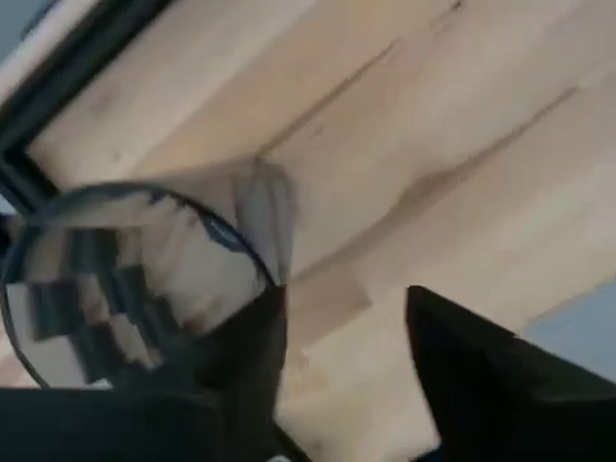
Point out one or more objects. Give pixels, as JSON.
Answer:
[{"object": "glass", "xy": [140, 289]}]

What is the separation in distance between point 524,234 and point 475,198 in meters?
0.041

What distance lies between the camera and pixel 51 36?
0.781 feet

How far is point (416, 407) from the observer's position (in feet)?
1.034

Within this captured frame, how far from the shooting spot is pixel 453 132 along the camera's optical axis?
253mm

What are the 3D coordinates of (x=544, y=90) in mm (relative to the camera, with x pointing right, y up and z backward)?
(139, 83, -243)

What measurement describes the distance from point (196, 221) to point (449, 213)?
16.8 cm

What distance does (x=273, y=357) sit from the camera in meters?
0.087

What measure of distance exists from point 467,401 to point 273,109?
0.217 metres

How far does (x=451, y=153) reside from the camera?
0.844ft

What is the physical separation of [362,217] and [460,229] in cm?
6.4

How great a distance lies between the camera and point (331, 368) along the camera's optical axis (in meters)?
0.310

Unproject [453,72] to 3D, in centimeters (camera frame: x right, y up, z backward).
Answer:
(8.6, 9.3, -24.3)

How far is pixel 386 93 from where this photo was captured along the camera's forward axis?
0.249 metres

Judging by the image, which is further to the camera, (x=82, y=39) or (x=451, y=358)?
(x=82, y=39)

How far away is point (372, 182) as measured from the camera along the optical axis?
26.6cm

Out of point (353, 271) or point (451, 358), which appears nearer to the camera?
point (451, 358)

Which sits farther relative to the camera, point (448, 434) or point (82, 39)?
point (82, 39)
